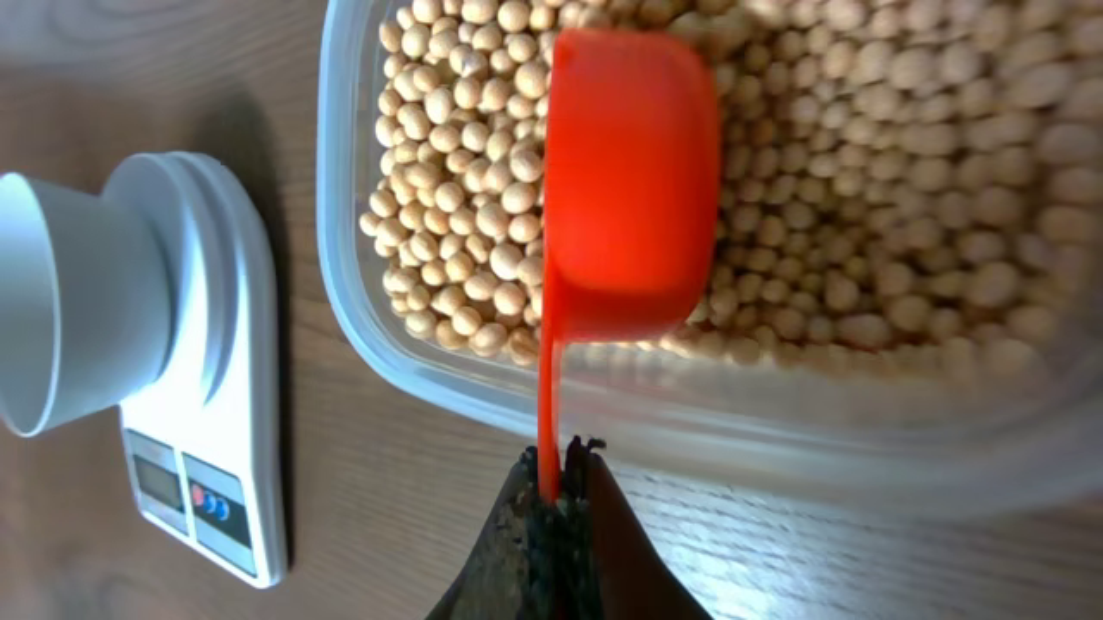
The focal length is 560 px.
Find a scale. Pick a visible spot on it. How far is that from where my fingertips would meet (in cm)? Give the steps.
Where the fingertips would meet: pixel (544, 512), depth ~ 9.5 cm
Scale: pixel (200, 415), depth ~ 28.6 cm
Ahead = object depth - fingertip depth = 28.6 - 9.5 = 19.1 cm
Right of the fingertips ~ -17.8 cm
Down from the fingertips ~ 2.1 cm
Total distance = sqrt(ahead**2 + right**2 + down**2) = sqrt(19.1**2 + (-17.8)**2 + 2.1**2) = 26.2 cm
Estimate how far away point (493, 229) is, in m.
0.12
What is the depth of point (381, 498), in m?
0.24
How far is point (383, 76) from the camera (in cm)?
13.9
